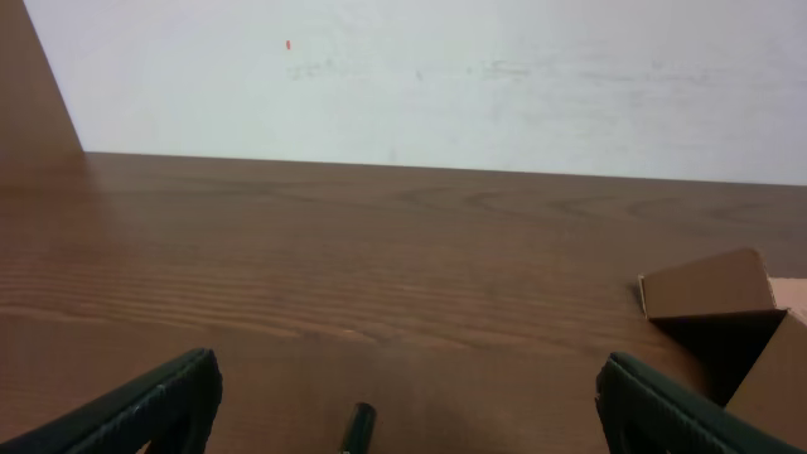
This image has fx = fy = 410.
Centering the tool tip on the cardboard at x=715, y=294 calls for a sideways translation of 21.4 centimetres to the right.
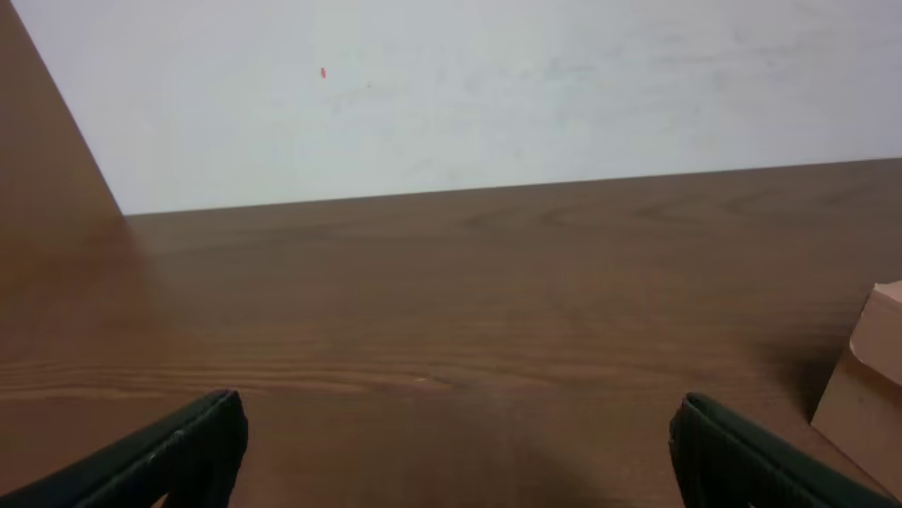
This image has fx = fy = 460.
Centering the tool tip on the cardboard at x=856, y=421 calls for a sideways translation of 21.2 centimetres to the right.
